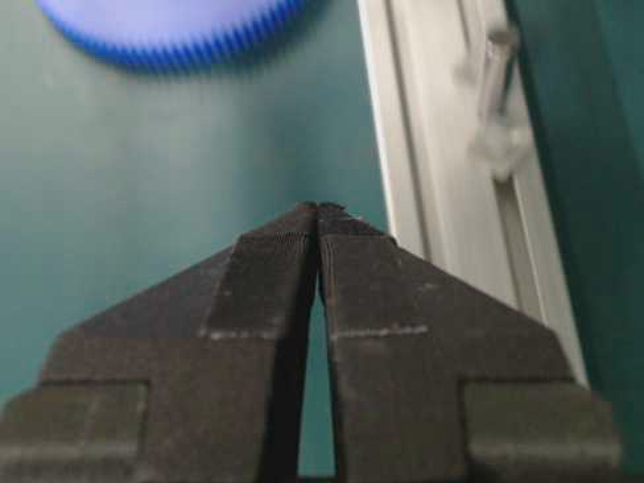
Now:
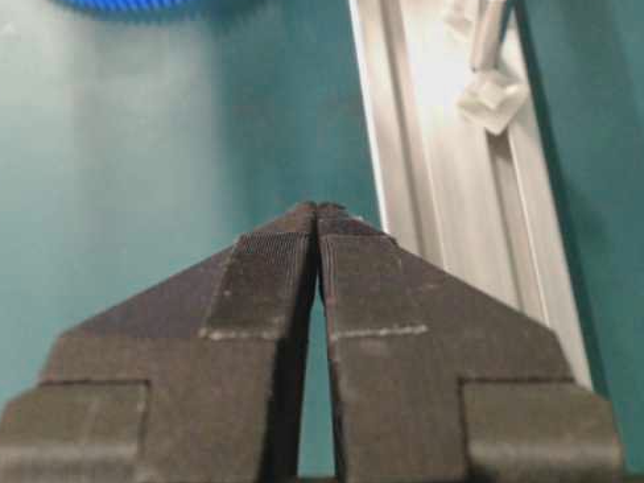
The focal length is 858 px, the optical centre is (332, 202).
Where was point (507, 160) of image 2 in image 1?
[512, 202]
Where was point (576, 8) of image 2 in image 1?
[575, 67]
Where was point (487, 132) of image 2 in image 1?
[494, 177]
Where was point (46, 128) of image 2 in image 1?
[80, 170]
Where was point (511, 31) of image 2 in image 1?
[515, 86]
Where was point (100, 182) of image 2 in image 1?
[129, 220]
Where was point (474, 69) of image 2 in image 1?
[481, 119]
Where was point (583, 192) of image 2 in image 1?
[585, 234]
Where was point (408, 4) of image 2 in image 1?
[419, 60]
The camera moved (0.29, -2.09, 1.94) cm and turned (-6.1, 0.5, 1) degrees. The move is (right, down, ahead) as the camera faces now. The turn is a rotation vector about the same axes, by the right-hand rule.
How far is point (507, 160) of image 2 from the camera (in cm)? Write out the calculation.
Same point in image 1: (512, 202)
Lens distortion: small
With the camera's turn undone = (512, 202) rotated by (6.1, -0.5, -1) degrees = (504, 107)
Shift in y = 107 − 160 = -53 px
Pixels from centre = 107 − 202 = -95 px
Depth = (focal length × move down − pixels from centre × move ahead) / shift = (858 × (-2.09) − (-95) × 1.94) / (-53) = (-1793.22 − (-184.3)) / (-53) = -1608.92 / (-53) = 30.4 cm
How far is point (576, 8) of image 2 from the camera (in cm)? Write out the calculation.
Same point in image 1: (575, 67)
Lens distortion: small
With the camera's turn undone = (575, 67) rotated by (6.1, -0.5, -1) degrees = (569, -32)
Shift in y = -32 − 8 = -40 px
Pixels from centre = -32 − 202 = -234 px
Depth = (focal length × move down − pixels from centre × move ahead) / shift = (858 × (-2.09) − (-234) × 1.94) / (-40) = (-1793.22 − (-453.96)) / (-40) = -1339.26 / (-40) = 33.5 cm
